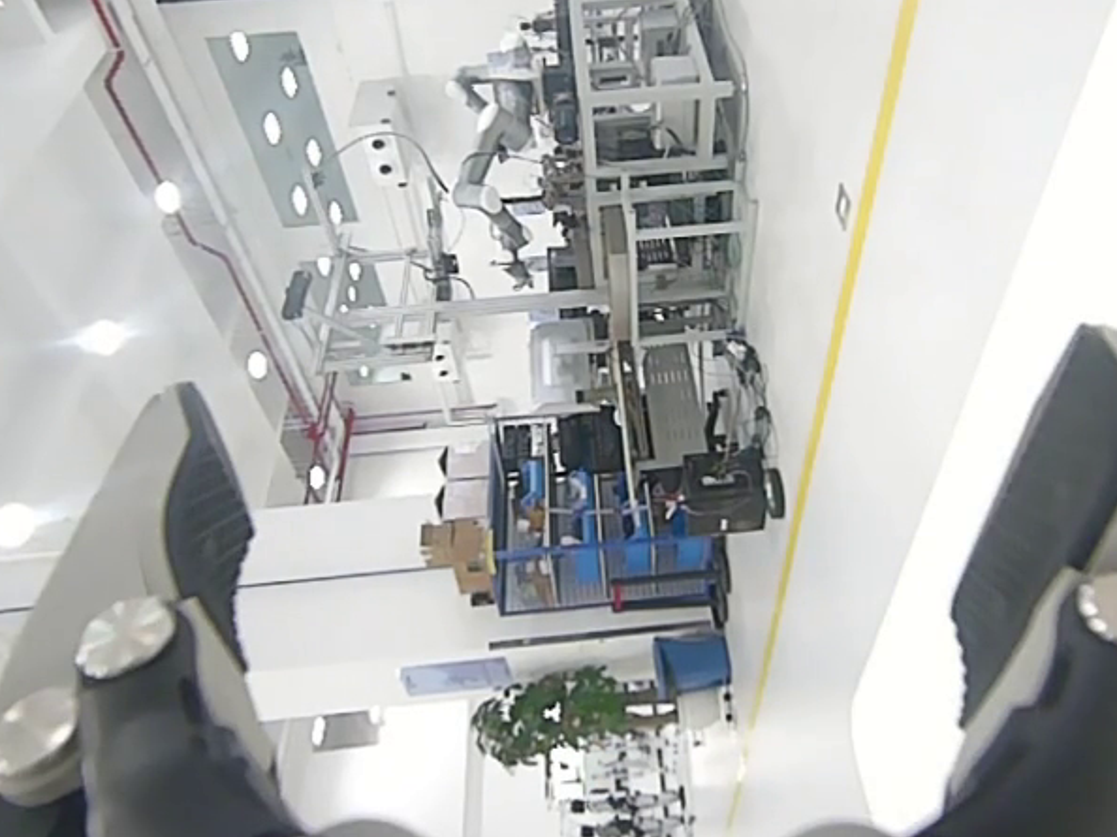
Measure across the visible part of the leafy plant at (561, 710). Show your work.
Physical size ≈ 111.9 cm
Opposite edges: (476, 740), (623, 690)
Size in pixels = √((623 - 476)² + (740 - 690)²) = 155 px
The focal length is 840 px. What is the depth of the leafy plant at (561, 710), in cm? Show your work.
Depth = focal length × physical size / size in pixels = 840 × 111.9 / 155 = 606.4 cm
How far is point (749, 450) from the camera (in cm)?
441.8
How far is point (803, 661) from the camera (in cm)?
391.8
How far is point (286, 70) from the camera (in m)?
6.147
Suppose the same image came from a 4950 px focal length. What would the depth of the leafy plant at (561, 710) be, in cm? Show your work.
Depth = focal length × physical size / size in pixels = 4950 × 111.9 / 155 = 3573.6 cm
